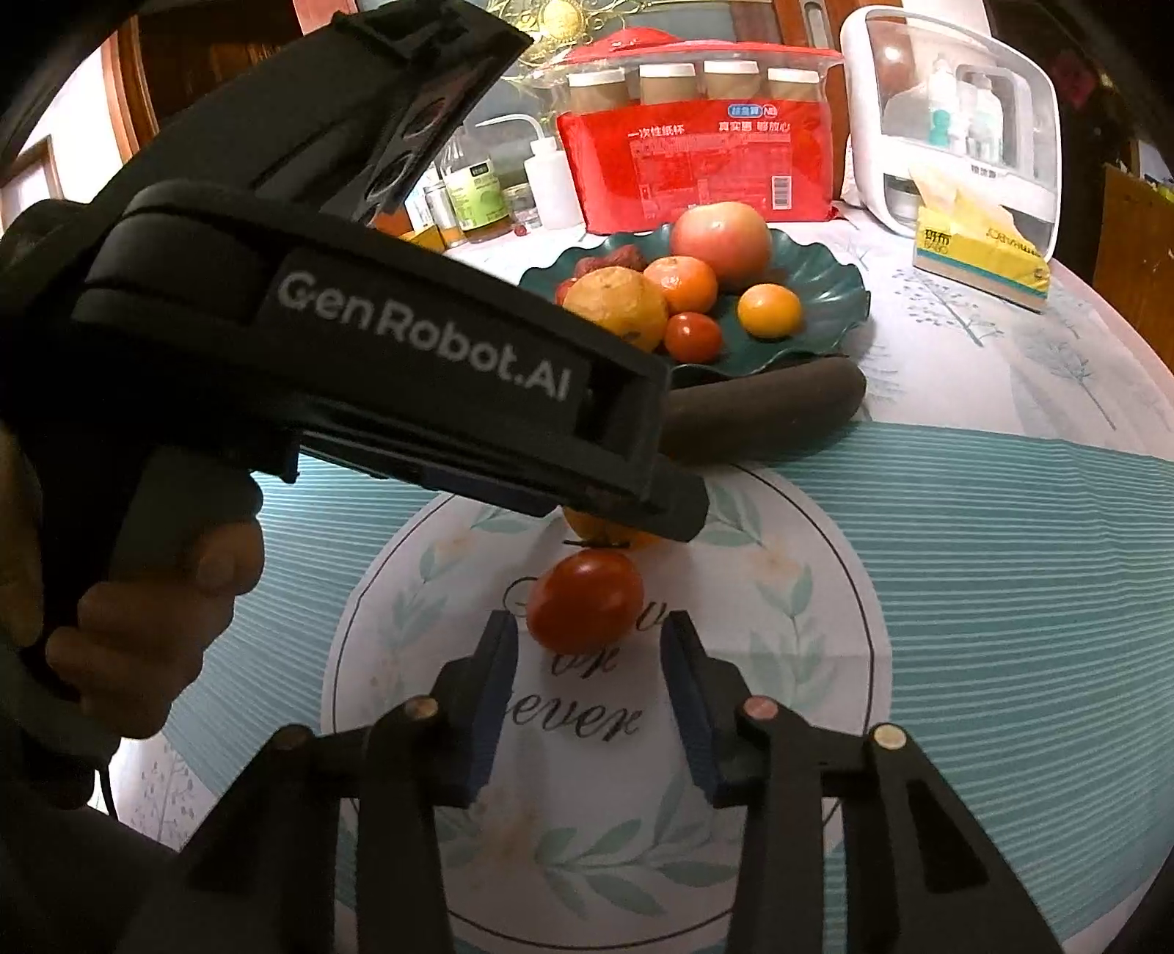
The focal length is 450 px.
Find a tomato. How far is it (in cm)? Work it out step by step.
Location: (585, 602)
Edges: (530, 630), (639, 575)
Span in pixels = √((639 − 530)² + (630 − 575)²) = 122 px
Real span ≈ 3.5 cm
Distance from the camera = focal length × real span / span in pixels = 450 × 3.5 / 122 = 12.9 cm
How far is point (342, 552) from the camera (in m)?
0.193
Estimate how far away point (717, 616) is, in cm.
13.6
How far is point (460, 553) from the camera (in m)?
0.176
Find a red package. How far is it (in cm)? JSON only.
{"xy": [705, 158], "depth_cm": 33.4}
